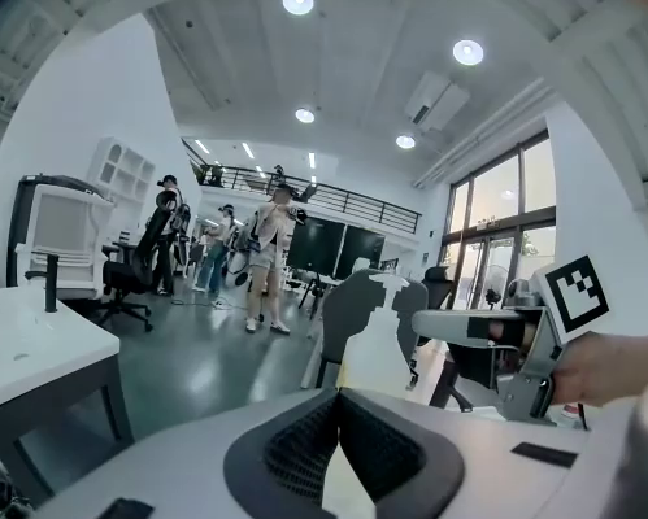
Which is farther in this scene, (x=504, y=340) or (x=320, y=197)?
(x=320, y=197)

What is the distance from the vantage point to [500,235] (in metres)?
3.092

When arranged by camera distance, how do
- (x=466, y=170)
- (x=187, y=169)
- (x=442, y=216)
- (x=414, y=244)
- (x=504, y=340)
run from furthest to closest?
(x=414, y=244)
(x=442, y=216)
(x=466, y=170)
(x=187, y=169)
(x=504, y=340)

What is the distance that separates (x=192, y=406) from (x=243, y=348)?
0.816m

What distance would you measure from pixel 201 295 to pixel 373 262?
270.3 centimetres

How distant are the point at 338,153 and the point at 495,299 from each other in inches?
237.68

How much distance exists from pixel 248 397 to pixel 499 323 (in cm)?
127.5

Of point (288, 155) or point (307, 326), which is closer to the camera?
point (307, 326)

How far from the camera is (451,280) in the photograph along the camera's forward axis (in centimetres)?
163.9

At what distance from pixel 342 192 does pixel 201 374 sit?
628.0 centimetres

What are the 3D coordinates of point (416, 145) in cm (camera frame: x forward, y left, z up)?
(532.8, -272.0, 355.3)

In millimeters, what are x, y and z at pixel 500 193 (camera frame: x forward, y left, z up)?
(3273, -3724, 1561)

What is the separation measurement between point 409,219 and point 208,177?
6.980 metres

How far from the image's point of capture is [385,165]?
6250 millimetres

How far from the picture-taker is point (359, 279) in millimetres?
715

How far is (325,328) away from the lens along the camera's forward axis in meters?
0.773

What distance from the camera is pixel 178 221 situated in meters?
2.340

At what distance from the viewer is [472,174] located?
14.364 ft

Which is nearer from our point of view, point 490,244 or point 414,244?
point 490,244

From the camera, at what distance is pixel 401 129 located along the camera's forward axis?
5038 millimetres

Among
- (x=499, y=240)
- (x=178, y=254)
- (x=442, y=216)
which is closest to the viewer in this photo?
(x=178, y=254)

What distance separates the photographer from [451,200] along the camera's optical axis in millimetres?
5212

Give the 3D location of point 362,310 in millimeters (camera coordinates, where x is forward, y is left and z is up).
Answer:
(725, -150, -197)
